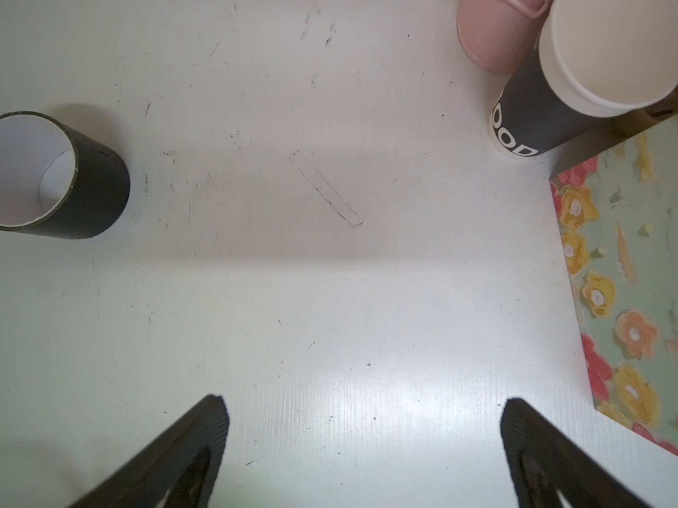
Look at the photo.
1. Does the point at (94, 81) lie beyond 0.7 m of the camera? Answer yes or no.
no
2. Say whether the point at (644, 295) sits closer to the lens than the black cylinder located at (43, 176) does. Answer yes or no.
yes
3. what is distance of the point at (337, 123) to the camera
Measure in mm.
276
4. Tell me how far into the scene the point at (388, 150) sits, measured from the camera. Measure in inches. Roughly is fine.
11
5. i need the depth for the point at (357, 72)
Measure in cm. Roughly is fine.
28
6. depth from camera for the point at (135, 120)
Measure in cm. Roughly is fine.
29
